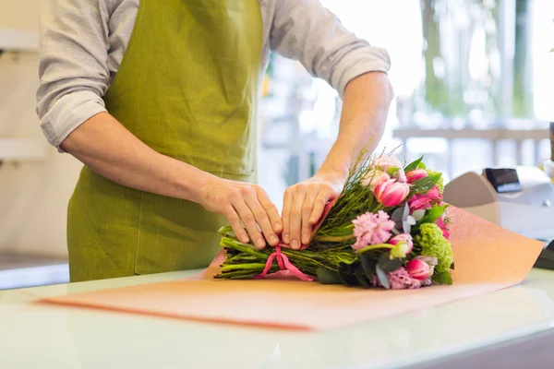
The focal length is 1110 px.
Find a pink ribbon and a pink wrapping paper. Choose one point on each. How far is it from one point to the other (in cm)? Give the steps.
Pink ribbon: at (283, 266), depth ≈ 203.9 cm
Pink wrapping paper: at (325, 303), depth ≈ 171.7 cm
Difference across the image ≈ 7.1 cm
Depth difference = 203.9 − 171.7 = 32.2 cm
Straight-line distance = √(difference across the image² + depth difference²) = √(7.1² + 32.2²) = 33.0 cm
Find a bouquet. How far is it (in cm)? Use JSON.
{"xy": [365, 233], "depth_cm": 184.3}
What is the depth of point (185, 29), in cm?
240.7
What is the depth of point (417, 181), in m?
1.970
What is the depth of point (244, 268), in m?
2.036
